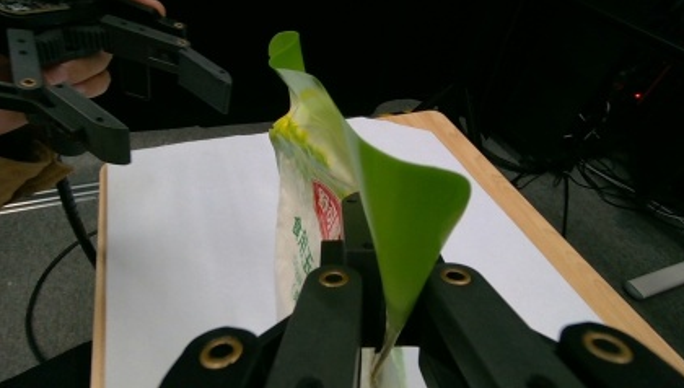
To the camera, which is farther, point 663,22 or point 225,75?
point 663,22

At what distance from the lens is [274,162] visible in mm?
519

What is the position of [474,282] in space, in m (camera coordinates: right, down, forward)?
(0.026, 0.018, 0.070)

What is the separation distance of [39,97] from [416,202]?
18.8cm

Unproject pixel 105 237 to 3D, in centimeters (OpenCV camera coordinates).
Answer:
(-26.9, 4.9, 40.0)

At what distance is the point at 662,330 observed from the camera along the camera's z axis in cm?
118.7

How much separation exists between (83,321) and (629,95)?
2.326 meters

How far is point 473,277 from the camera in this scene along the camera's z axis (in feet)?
0.236

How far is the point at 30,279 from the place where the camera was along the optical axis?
1.022 metres

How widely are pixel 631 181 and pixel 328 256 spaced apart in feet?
6.761

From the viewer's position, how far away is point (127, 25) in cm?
21.4

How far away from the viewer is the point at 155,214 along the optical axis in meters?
0.430

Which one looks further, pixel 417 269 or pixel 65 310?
pixel 65 310

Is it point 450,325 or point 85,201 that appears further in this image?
point 85,201

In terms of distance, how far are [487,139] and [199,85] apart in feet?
5.800

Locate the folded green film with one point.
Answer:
(396, 235)

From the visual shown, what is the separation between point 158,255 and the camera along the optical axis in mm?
394

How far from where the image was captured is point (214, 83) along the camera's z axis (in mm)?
215
